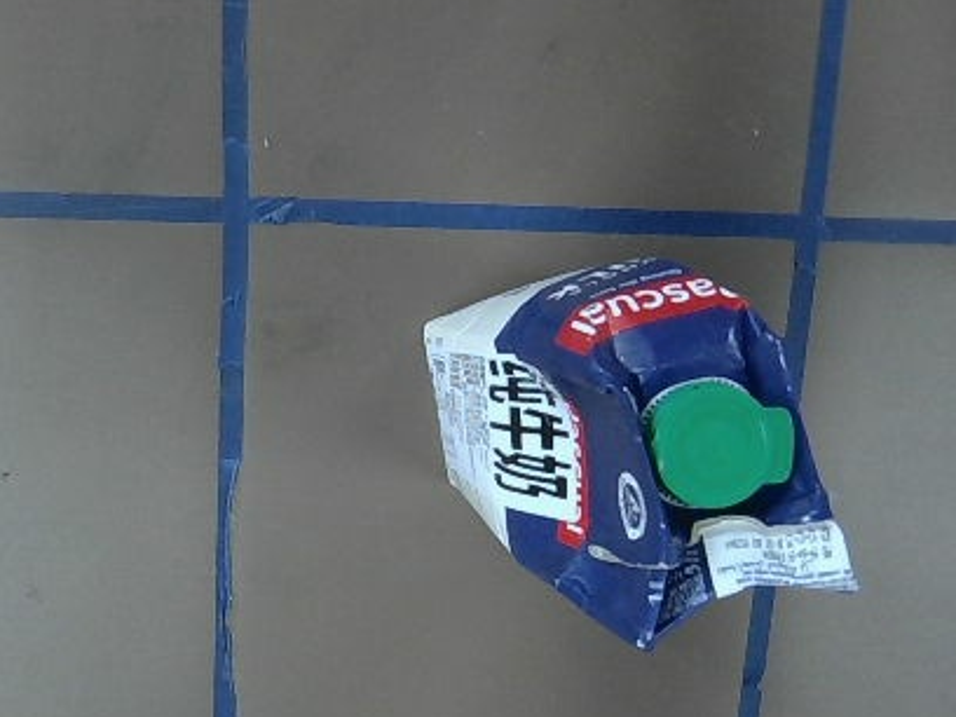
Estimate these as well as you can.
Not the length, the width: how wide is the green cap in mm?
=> 35mm
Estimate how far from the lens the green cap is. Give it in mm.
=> 265mm
